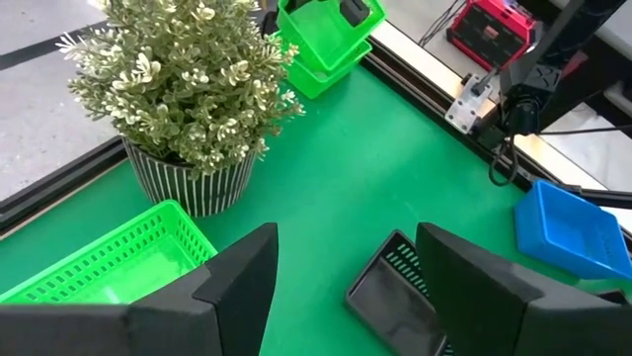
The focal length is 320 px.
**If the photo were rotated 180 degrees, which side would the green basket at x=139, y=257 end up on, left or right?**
Right.

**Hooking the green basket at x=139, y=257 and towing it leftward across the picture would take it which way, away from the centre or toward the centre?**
Away from the centre.

